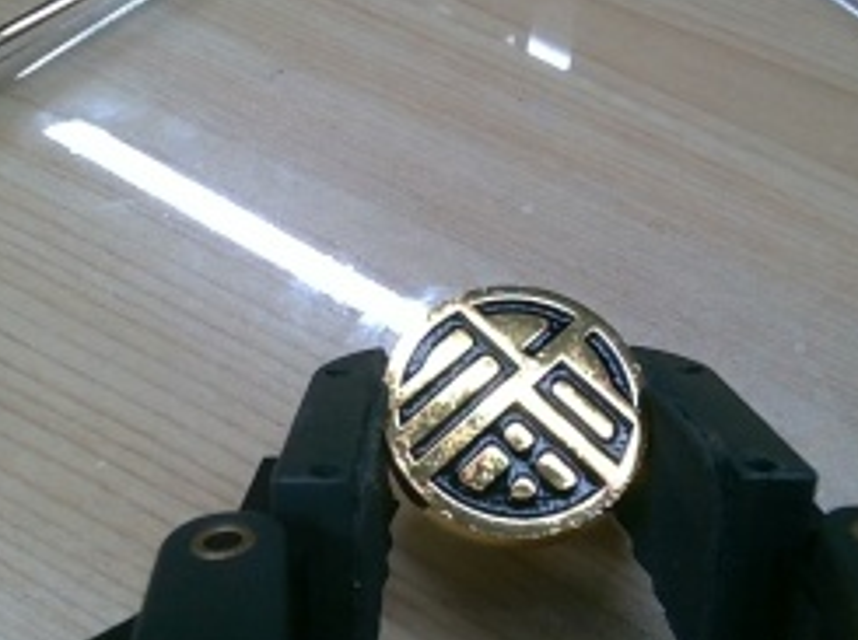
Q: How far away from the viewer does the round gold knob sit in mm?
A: 92 millimeters
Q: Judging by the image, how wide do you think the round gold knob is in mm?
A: 30 millimeters
